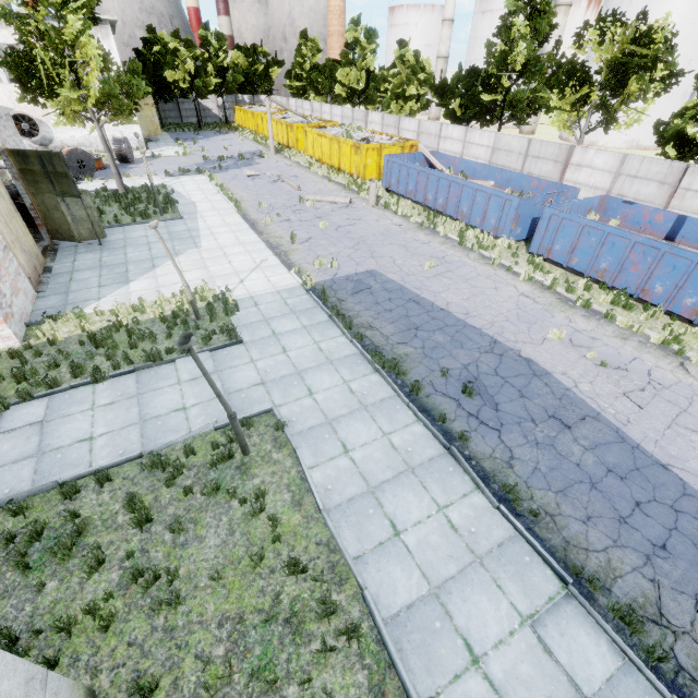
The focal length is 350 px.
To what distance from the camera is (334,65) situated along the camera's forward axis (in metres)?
45.1

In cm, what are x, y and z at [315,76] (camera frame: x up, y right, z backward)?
(3582, -438, -4594)

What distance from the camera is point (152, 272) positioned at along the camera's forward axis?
47.6ft

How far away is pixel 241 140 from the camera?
4222 cm

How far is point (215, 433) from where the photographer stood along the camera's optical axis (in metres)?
8.12

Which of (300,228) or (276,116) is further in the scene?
(276,116)

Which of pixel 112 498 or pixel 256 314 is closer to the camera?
pixel 112 498

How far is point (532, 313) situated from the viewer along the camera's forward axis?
1257cm

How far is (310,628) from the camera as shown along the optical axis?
530cm

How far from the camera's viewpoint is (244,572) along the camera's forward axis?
5.89 meters

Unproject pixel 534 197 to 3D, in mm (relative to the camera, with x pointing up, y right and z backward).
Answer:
(7182, 8841, -16594)

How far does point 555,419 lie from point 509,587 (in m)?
4.39

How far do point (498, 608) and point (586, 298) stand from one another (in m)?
12.1

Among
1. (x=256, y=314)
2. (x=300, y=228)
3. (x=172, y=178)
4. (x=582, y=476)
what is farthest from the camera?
(x=172, y=178)

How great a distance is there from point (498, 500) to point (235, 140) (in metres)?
48.9

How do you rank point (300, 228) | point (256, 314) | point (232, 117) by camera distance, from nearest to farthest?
point (256, 314) → point (300, 228) → point (232, 117)

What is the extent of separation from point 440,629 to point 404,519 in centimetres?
171

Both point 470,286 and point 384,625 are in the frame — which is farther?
point 470,286

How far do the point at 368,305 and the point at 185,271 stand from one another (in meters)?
7.97

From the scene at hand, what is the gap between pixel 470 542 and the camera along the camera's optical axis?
6.33 metres

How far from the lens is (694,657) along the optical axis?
5113mm

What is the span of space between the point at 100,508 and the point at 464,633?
6.76 meters

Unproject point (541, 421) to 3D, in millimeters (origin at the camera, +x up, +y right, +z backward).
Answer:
(-1789, 4749, -8609)
